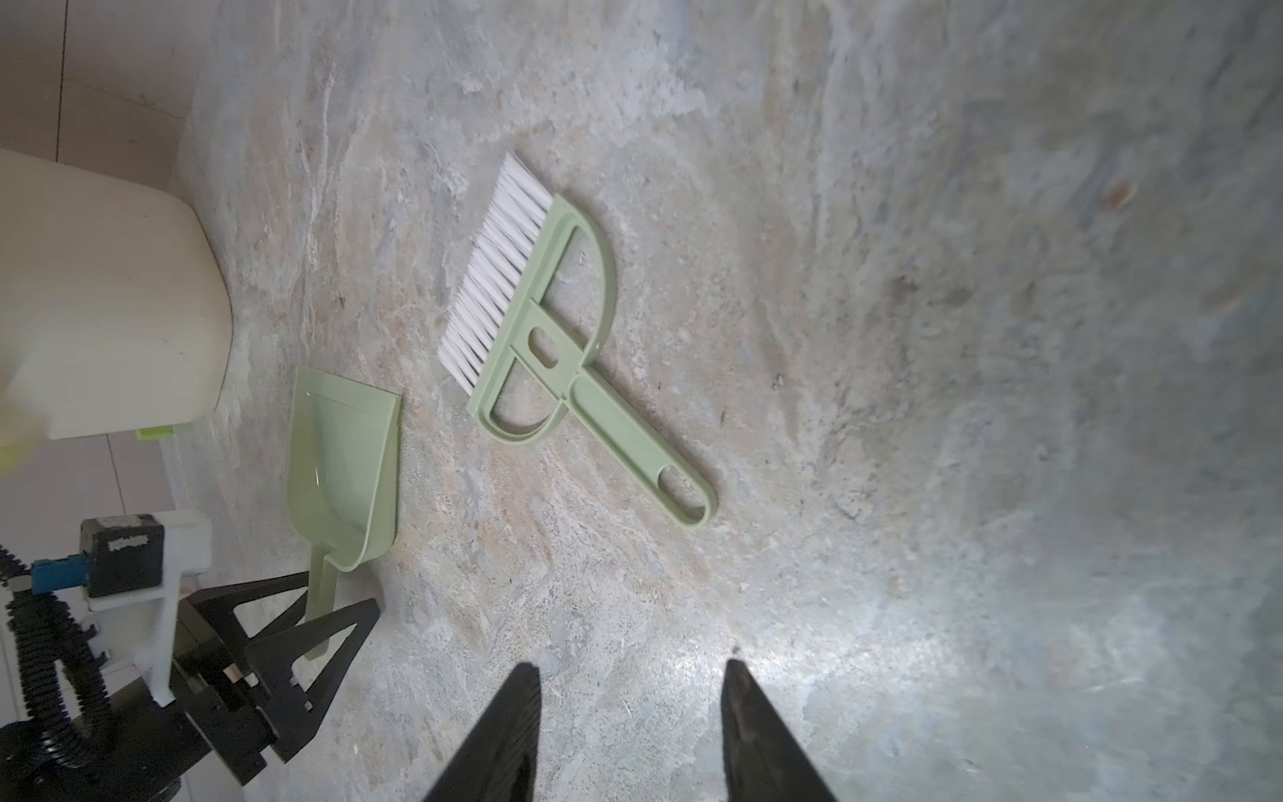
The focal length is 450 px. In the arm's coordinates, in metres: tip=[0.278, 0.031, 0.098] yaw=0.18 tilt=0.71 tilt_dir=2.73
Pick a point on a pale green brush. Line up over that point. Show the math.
Pale green brush: at (532, 224)
Where the gripper would land: (750, 559)
Offset right in the image ≈ -0.100 m
Offset up in the image ≈ 0.127 m
Image right, in the arm's axes = (cos(yaw), sin(yaw)) = (cos(0.18), sin(0.18)) = (0.984, 0.179)
Image up, in the arm's axes = (-sin(yaw), cos(yaw)) = (-0.179, 0.984)
Move = offset right × image right + offset up × image up = -0.100 × (0.984, 0.179) + 0.127 × (-0.179, 0.984) = (-0.121, 0.107) m
Goal = tip + move = (0.278, 0.031) + (-0.121, 0.107) = (0.157, 0.138) m
Length of the move = √((-0.121)² + 0.107²) = 0.162 m
Already lined up (within 0.02 m)? 0.162 ≥ 0.02, so no
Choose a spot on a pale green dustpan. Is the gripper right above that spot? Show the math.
Pale green dustpan: at (341, 494)
Where the gripper would land: (750, 559)
Offset right in the image ≈ -0.318 m
Offset up in the image ≈ -0.016 m (measured in the arm's xy plane; from this camera angle, the point appears above the landing spot)
Image right, in the arm's axes = (cos(yaw), sin(yaw)) = (cos(0.18), sin(0.18)) = (0.984, 0.179)
Image up, in the arm's axes = (-sin(yaw), cos(yaw)) = (-0.179, 0.984)
Move = offset right × image right + offset up × image up = -0.318 × (0.984, 0.179) + (-0.016) × (-0.179, 0.984) = (-0.310, -0.073) m
Goal = tip + move = (0.278, 0.031) + (-0.310, -0.073) = (-0.032, -0.042) m
Length of the move = √((-0.310)² + (-0.073)²) = 0.318 m
Lined up (within 0.02 m)? 0.318 ≥ 0.02, so no
